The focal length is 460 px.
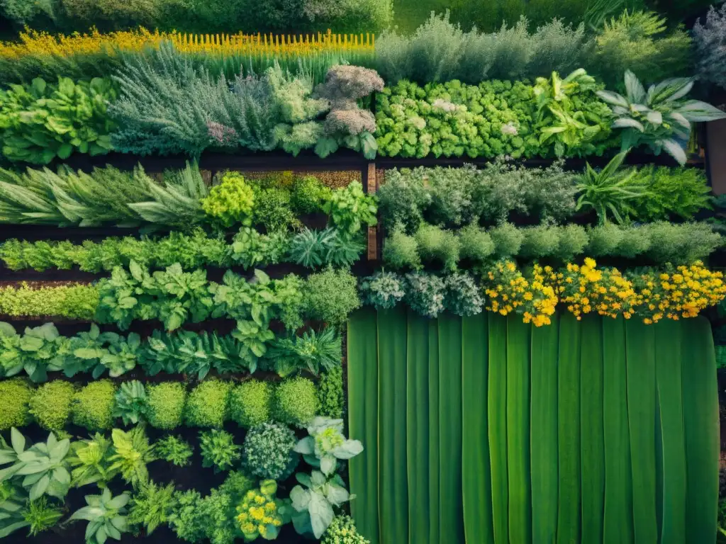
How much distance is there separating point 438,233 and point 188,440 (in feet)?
18.1

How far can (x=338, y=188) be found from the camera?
7.78 meters

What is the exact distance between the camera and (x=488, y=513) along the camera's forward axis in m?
7.61

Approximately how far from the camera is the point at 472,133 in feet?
25.7

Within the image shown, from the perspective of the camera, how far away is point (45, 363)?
7695mm

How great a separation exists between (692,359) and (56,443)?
34.2ft

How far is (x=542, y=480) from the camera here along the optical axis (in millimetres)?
7594

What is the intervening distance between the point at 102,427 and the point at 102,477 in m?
0.76

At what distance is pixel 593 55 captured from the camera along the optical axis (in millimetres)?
7910

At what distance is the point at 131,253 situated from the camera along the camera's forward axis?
7.56m

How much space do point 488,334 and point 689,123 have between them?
4.81 meters

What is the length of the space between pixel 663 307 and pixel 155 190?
27.0 ft

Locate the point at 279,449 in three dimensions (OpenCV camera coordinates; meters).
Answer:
(-1.28, 2.74, 7.14)

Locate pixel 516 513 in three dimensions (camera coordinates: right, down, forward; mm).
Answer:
(2511, 3949, 7578)

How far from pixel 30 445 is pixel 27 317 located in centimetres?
220

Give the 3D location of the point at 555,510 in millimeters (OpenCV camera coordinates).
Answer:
(3173, 3933, 7637)

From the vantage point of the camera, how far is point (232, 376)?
795 centimetres

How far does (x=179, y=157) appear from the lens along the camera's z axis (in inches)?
327
